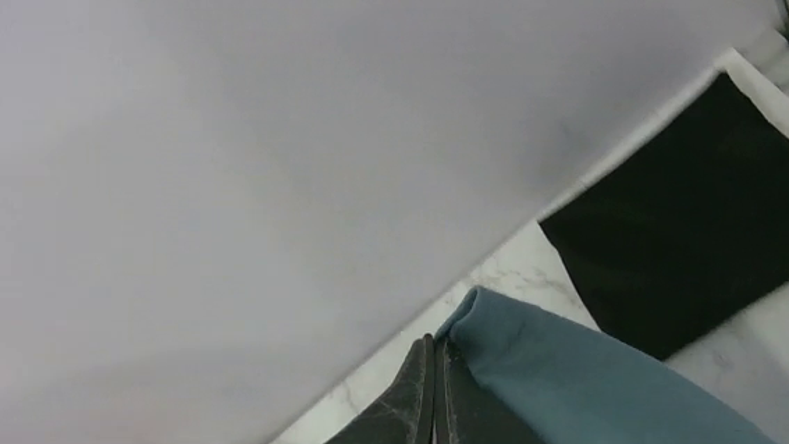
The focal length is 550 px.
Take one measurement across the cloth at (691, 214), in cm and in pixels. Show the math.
Physical span ≈ 18.1 cm
Opposite edges: (639, 151), (759, 298)
Span in the image = √((759 - 639)² + (298 - 151)²) = 190 px
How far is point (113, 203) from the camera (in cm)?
42.6
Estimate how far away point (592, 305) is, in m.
0.55
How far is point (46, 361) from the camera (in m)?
0.54
